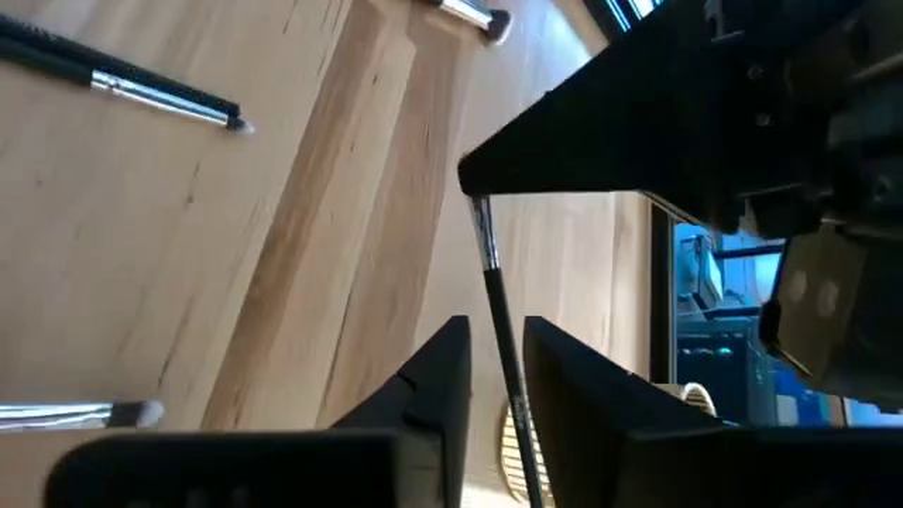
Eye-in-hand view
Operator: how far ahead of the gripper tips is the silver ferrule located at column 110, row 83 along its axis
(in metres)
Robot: 0.060 m forward.
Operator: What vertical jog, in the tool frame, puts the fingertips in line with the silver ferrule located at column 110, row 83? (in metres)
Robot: It's 0.056 m up.
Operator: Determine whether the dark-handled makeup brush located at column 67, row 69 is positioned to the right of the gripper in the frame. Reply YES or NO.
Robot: NO
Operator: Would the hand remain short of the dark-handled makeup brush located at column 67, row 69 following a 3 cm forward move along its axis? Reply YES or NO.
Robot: YES
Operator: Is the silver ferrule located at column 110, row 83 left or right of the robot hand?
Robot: Confirmed: left.
